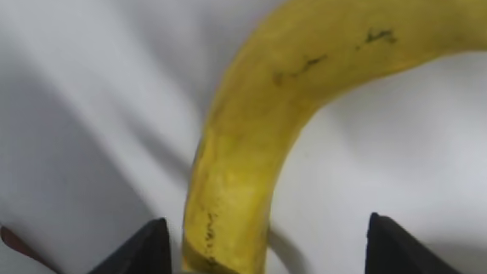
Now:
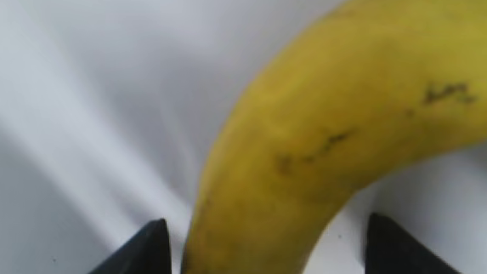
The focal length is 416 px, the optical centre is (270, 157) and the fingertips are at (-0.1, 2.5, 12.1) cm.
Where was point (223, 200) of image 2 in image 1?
[232, 105]
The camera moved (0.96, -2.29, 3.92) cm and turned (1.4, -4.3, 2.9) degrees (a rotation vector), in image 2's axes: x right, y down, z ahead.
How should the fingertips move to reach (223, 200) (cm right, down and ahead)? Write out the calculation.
Match in image 1: (232, 105)
Lens distortion: small
With the camera's turn undone = (232, 105) rotated by (-1.4, 4.3, -2.9) degrees = (261, 117)
Disparity in y = 117 - 200 = -83 px
Pixels from centre = 117 - 157 = -40 px
Depth = (focal length · move down - pixels from centre · move ahead) / disparity = (416 · (-2.29) - (-40) · 3.92) / (-83) = (-952.64 - (-156.8)) / (-83) = -795.84 / (-83) = 9.6 cm
Right of the camera = (x - centre x) · depth / focal length = (223 - 270) · 9.6 / 416 = -1.1 cm
Down from the camera = (y - centre y) · depth / focal length = (200 - 157) · 9.6 / 416 = 1.0 cm
Offset = (right, down, depth) - fingertips = (-1.1, 1.0, 9.6) - (-0.1, 2.5, 12.1) = (-1.0, -1.5, -2.5) cm
Between the fingers? no
